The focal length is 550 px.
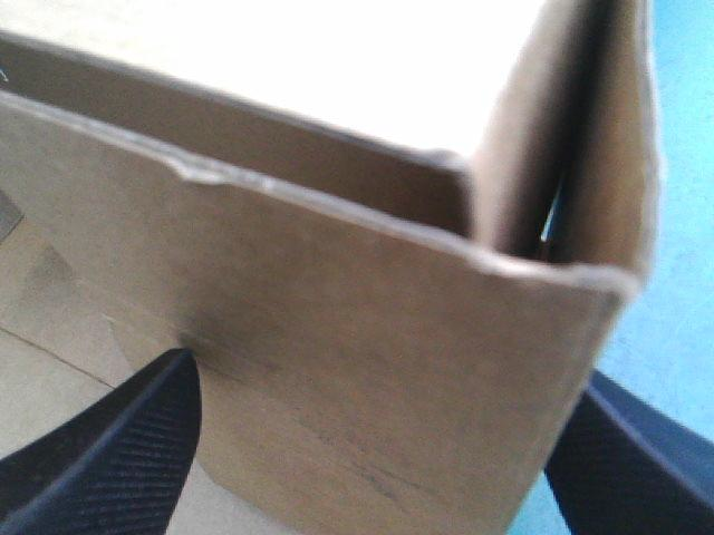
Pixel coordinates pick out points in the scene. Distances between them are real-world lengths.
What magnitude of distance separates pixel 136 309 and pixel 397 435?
0.064 metres

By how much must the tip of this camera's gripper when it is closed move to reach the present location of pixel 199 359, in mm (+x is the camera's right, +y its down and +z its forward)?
(-37, -5, 3)

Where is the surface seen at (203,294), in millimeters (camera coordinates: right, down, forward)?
(-27, 10, 100)

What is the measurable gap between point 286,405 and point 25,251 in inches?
9.88

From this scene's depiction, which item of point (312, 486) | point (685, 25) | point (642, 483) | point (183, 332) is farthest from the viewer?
point (685, 25)

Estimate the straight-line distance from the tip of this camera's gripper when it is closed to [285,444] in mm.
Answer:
30

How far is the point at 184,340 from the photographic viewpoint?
12.1 centimetres

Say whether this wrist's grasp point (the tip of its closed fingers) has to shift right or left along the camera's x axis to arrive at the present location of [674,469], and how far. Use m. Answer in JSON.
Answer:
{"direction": "right", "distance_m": 0.041}

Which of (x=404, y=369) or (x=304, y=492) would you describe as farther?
(x=304, y=492)

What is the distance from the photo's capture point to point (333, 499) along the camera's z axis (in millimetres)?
153

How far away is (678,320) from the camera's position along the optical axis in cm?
23.4

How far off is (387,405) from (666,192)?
0.755 ft

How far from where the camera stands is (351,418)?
0.349ft

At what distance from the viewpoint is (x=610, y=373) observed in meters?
0.226

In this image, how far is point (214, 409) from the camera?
147mm

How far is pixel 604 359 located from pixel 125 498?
199 millimetres

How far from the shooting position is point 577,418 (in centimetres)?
10.0

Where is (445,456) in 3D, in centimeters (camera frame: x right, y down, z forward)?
(1.6, 3.9, 10.0)

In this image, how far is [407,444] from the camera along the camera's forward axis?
0.103m

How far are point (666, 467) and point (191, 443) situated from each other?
8.8cm

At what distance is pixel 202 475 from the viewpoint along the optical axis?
0.735 ft

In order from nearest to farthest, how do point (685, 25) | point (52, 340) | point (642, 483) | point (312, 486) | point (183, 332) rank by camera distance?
point (642, 483) → point (183, 332) → point (312, 486) → point (52, 340) → point (685, 25)

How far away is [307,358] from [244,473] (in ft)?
0.341

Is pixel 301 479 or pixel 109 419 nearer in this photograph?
pixel 109 419

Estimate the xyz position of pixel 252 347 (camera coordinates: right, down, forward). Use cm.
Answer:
(-2.0, 2.0, 10.6)

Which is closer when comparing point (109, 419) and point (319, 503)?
point (109, 419)

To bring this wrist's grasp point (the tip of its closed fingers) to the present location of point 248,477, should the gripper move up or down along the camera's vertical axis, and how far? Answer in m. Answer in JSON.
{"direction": "down", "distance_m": 0.046}
